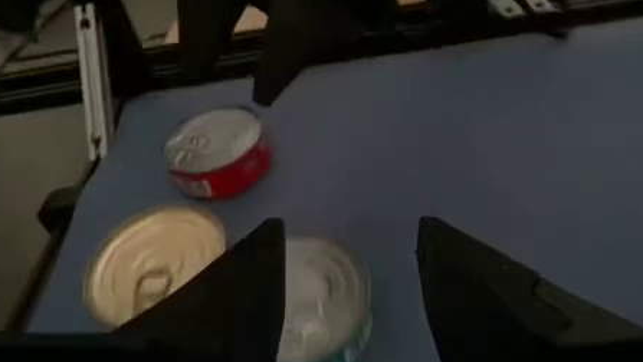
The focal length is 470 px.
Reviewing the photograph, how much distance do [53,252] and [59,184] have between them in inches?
4.07

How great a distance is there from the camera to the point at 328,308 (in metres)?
0.252

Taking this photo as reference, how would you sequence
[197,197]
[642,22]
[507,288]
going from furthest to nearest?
[642,22], [197,197], [507,288]

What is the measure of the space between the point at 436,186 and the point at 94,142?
31.9 centimetres

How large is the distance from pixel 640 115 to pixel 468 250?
1.180 feet

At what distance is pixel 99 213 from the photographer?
0.376 meters

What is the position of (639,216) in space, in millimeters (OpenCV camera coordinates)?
(200, 22, 301)

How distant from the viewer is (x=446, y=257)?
86 mm

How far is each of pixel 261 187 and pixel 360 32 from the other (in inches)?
6.02

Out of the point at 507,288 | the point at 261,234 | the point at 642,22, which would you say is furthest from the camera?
the point at 642,22

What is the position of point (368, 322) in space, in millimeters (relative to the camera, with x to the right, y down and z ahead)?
(26, 77, 261)

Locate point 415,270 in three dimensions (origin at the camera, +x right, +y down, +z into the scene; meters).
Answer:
(0.058, 0.056, 0.297)

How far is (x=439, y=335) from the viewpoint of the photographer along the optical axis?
0.093 meters

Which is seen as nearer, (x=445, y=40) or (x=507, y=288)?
(x=507, y=288)

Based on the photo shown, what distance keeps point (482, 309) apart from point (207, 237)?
0.231m

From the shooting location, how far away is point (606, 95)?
15.28 inches

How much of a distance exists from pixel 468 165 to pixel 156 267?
0.755 ft

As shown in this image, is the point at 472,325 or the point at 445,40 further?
the point at 445,40

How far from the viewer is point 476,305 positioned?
7.6cm

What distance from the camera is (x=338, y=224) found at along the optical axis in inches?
13.11

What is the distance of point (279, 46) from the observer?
0.267 meters

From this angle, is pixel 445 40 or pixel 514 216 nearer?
pixel 514 216

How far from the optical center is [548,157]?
34.8 centimetres
